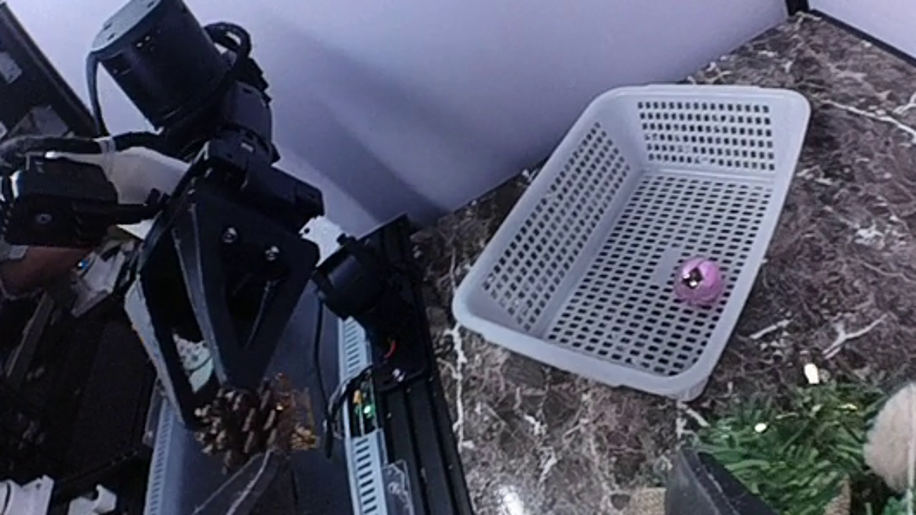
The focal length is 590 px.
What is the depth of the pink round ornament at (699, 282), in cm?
54.0
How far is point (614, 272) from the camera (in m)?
0.619
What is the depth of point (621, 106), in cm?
68.9
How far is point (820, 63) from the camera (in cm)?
70.2
